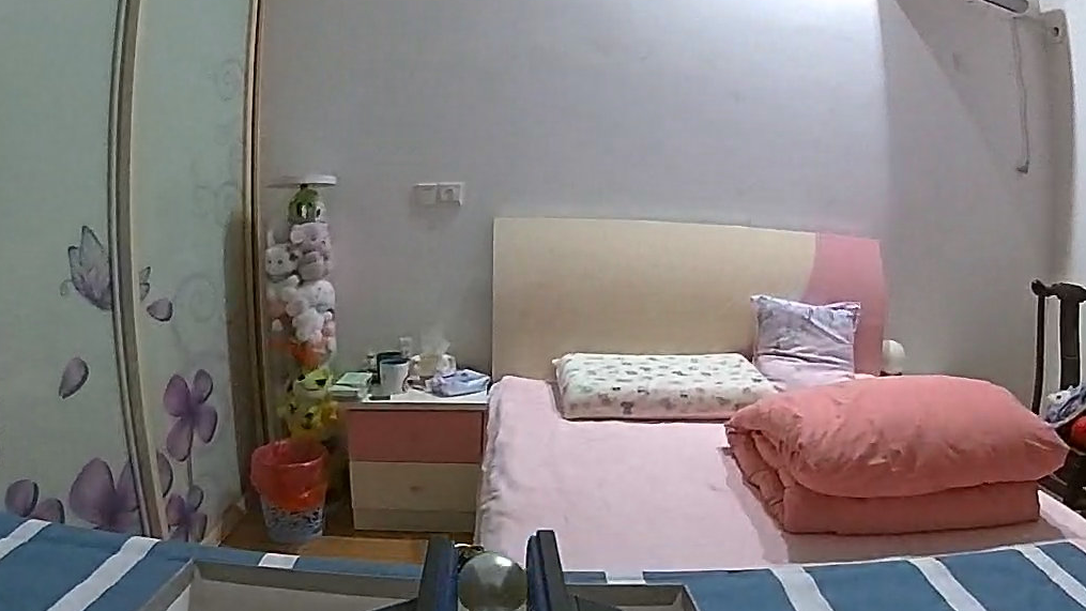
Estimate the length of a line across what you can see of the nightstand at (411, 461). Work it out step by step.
Physical size ≈ 46.3 cm
Opposite edges: (409, 531), (414, 389)
Apparent size = √((414 - 409)² + (531 - 389)²) = 142 px
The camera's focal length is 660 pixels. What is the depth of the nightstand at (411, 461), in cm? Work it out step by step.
Depth = focal length × physical size / apparent size = 660 × 46.3 / 142 = 215.2 cm
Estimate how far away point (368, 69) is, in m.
2.128
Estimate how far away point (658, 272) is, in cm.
218.1
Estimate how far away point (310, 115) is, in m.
2.166
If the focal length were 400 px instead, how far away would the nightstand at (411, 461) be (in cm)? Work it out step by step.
Depth = focal length × physical size / apparent size = 400 × 46.3 / 142 = 130.4 cm
